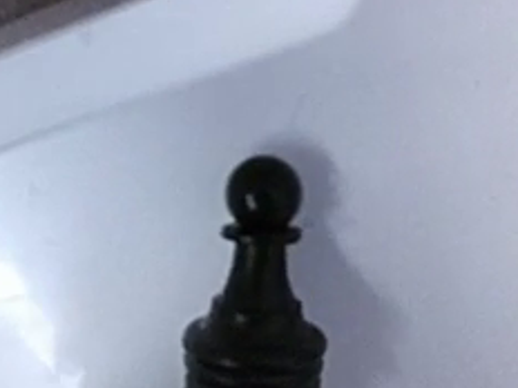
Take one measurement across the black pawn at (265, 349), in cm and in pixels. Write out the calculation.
True size: about 1.5 cm
Opposite edges: (186, 352), (325, 347)
Size in the image = sqrt((325 - 186)^2 + (352 - 347)^2) = 139 px
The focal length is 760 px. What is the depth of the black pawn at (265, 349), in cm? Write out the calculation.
Depth = focal length * true size / size in the image = 760 * 1.5 / 139 = 8.2 cm
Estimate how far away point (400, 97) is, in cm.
8.0
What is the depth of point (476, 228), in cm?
8.2
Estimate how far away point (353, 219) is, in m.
0.083
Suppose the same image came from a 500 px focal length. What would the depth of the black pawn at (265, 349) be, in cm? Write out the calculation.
Depth = focal length * true size / size in the image = 500 * 1.5 / 139 = 5.4 cm
